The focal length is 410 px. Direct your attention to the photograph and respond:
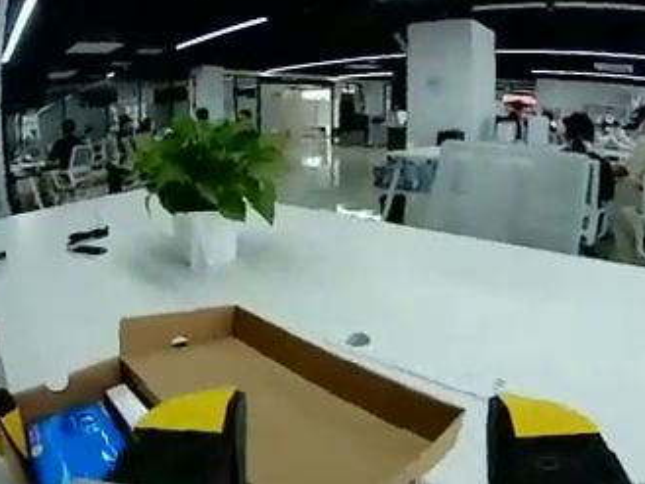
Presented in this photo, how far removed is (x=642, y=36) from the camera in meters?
3.612

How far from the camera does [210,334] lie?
1.557 feet

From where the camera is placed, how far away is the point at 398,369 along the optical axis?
518 millimetres

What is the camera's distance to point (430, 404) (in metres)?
0.320

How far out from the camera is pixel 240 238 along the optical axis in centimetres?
110.1

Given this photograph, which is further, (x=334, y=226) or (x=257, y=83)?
(x=257, y=83)

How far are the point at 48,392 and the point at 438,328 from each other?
538mm

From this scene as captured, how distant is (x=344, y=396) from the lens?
1.233 ft

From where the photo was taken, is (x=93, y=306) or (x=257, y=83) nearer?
(x=93, y=306)

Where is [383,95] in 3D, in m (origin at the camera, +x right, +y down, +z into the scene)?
(0.775, -1.898, 5.071)

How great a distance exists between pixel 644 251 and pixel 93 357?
2647 mm

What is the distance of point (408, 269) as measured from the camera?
0.863m

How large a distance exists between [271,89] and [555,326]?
516.2cm

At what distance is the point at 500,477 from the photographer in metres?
0.077

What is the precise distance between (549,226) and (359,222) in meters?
0.552

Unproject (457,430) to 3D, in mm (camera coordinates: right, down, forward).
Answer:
(106, 155, 298)

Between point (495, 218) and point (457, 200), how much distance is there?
0.424 feet

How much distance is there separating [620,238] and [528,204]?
1.871 m

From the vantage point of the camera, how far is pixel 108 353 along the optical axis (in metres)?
0.539

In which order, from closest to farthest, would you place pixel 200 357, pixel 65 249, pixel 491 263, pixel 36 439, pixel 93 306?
pixel 36 439 → pixel 200 357 → pixel 93 306 → pixel 491 263 → pixel 65 249

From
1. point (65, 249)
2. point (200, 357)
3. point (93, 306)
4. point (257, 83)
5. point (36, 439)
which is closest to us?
point (36, 439)

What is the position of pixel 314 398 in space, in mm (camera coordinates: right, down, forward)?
(-9, 148, 372)

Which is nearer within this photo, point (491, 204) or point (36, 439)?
point (36, 439)
